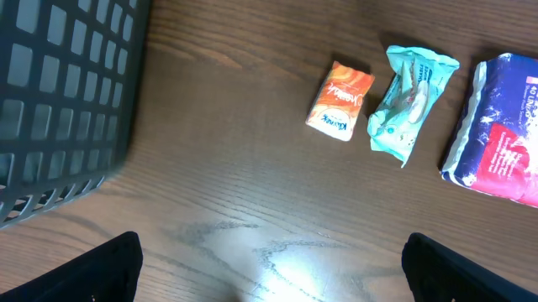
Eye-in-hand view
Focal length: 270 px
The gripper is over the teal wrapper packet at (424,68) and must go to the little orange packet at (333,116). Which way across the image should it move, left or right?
Left
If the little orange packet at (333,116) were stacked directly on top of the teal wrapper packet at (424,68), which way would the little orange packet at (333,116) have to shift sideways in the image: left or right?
Right
